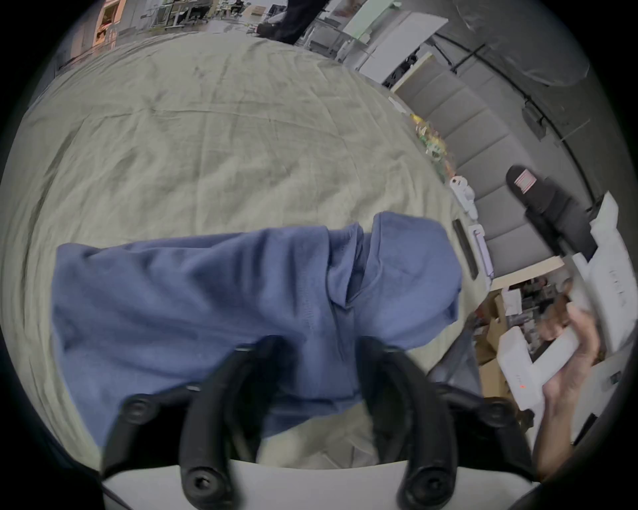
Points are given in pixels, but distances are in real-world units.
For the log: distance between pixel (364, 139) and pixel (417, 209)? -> 0.162 meters.
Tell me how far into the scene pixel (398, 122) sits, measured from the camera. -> 0.487 meters.
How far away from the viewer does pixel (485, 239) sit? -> 0.543 meters.
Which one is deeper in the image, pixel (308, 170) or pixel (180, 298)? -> Pixel (308, 170).
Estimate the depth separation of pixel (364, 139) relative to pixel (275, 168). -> 0.126 meters.
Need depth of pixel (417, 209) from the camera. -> 0.309 meters.
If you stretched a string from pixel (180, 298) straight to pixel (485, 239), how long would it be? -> 0.858 meters.
